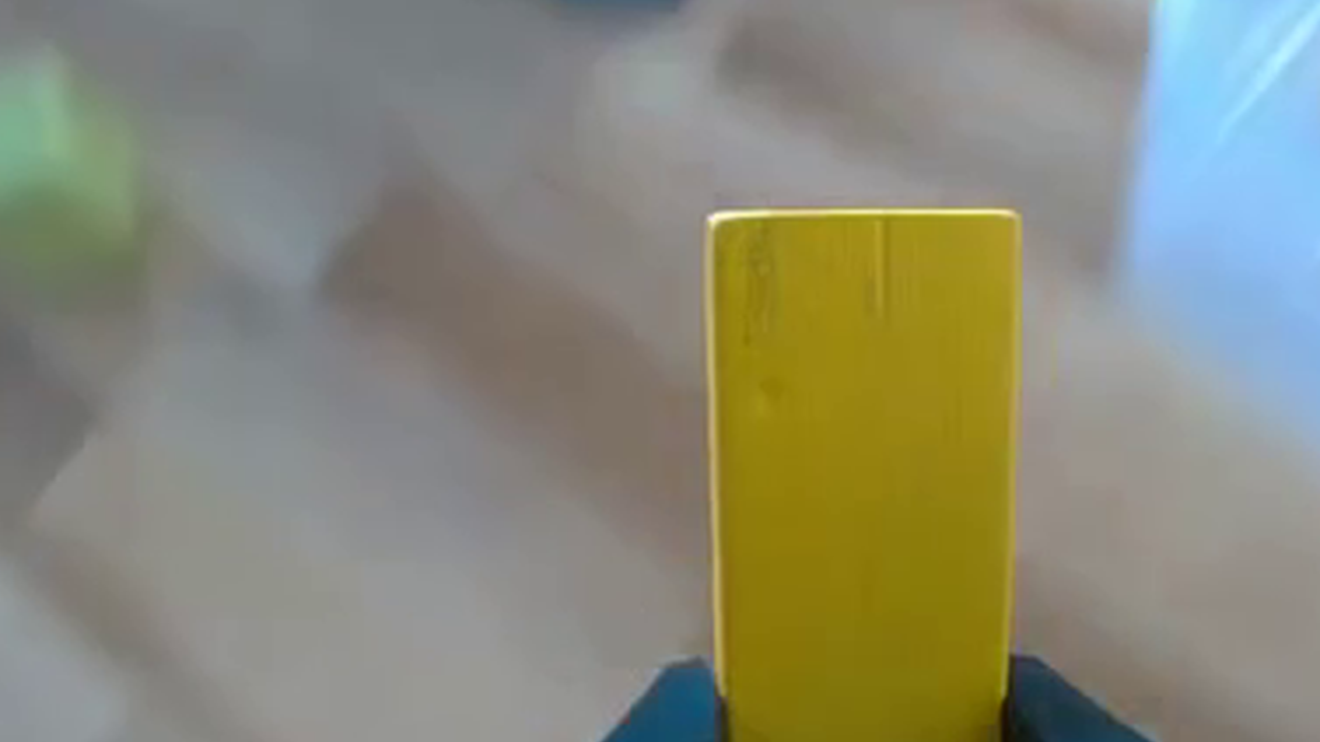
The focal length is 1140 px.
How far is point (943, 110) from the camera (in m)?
0.253
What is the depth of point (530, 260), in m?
0.253
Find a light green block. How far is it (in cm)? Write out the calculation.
Pixel: (33, 201)
Endpoints: (31, 57), (31, 267)
Span in the image = 267 - 57 = 210 px
True span ≈ 4.6 cm
Distance = focal length * true span / span in the image = 1140 * 4.6 / 210 = 25.0 cm
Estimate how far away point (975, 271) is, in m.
0.090
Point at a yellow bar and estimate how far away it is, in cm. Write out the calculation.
Pixel: (859, 299)
Endpoints: (719, 633), (1006, 633)
Span in the image = 1006 - 719 = 287 px
True span ≈ 2.4 cm
Distance = focal length * true span / span in the image = 1140 * 2.4 / 287 = 9.5 cm
